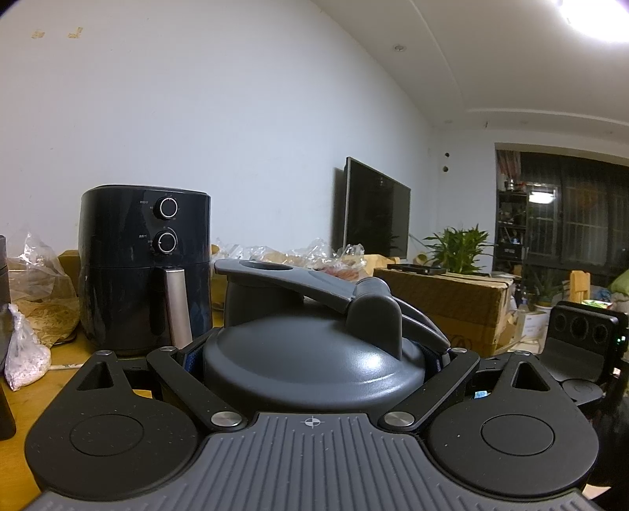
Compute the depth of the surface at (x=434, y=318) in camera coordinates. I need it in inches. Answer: The surface at (x=434, y=318) sits about 17.1 inches away.
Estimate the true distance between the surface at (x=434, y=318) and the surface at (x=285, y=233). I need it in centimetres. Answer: The distance is about 95.9 centimetres.
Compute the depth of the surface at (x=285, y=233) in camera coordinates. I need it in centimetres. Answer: Around 131.1 centimetres.
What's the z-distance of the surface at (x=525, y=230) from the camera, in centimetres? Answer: Roughly 270.0 centimetres.
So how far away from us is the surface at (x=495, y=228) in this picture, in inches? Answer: Close to 106.7 inches.
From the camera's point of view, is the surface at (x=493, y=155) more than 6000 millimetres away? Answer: No
